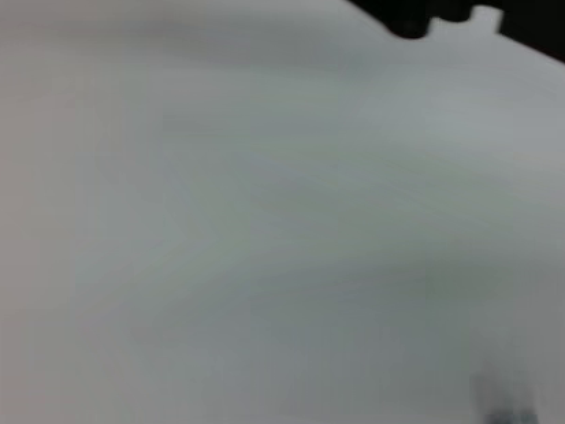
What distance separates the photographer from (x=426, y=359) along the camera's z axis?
252 millimetres

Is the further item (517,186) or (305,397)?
(517,186)

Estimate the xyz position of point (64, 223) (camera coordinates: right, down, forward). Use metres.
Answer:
(-0.076, 0.004, 0.300)

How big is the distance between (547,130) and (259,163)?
4.55 inches

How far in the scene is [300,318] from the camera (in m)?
0.27

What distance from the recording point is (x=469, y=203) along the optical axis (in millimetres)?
298

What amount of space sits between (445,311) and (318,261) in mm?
46

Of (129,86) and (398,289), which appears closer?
(398,289)

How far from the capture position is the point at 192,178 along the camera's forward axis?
313 millimetres

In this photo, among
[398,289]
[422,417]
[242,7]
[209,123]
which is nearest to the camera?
[422,417]

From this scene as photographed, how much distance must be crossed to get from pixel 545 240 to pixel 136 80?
0.597ft

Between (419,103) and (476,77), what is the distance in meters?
0.03

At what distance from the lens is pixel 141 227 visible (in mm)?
296

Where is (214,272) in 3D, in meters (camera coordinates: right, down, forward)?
(-0.023, 0.020, 0.280)

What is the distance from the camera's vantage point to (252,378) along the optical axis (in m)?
0.25

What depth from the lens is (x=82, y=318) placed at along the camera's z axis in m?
0.27

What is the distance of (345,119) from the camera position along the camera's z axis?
0.33 m

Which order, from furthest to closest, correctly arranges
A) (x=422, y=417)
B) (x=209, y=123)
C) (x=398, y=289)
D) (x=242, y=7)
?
(x=242, y=7) → (x=209, y=123) → (x=398, y=289) → (x=422, y=417)

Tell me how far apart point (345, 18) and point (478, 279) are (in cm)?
16.3

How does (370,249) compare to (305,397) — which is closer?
(305,397)

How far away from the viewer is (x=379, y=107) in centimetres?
33.9

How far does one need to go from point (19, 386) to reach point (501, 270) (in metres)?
0.16

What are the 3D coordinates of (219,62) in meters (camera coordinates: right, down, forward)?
(-0.027, -0.065, 0.364)
